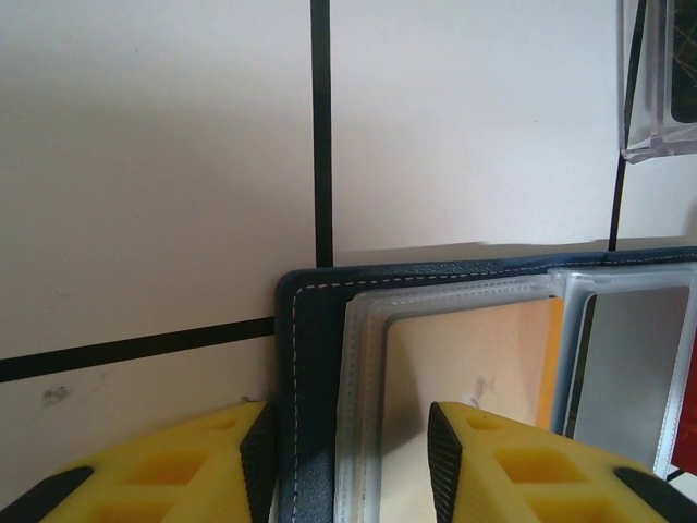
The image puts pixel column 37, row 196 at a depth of 0.07 m.
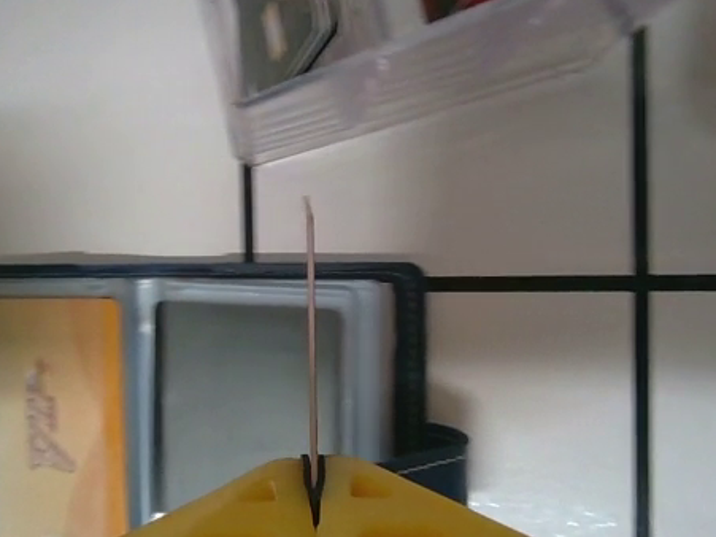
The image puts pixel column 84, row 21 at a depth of 0.18 m.
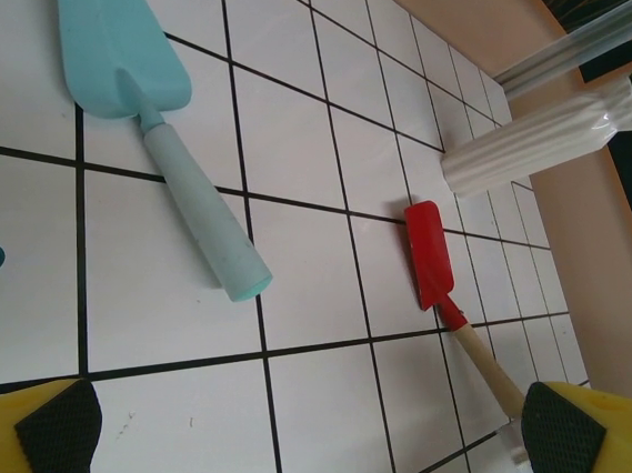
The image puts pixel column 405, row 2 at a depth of 0.57 m.
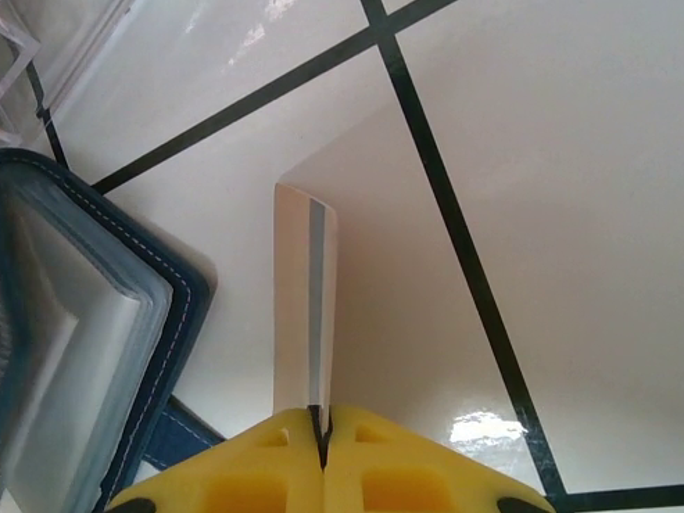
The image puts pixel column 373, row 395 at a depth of 0.12 m.
